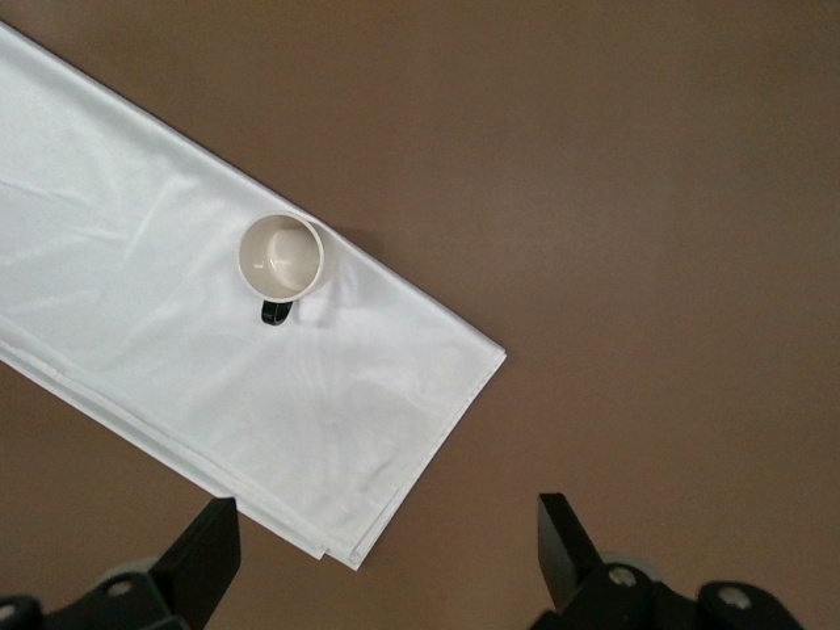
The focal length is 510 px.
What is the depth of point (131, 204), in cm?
60.6
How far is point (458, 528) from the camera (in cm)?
63.6
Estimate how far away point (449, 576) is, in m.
0.642
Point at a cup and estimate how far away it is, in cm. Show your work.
Position in the image: (281, 248)
Endpoints: (262, 218), (300, 297)
Apparent size = sqrt((300 - 262)^2 + (297 - 218)^2) = 88 px
True size: about 10.0 cm
Depth = focal length * true size / apparent size = 510 * 10.0 / 88 = 58.0 cm
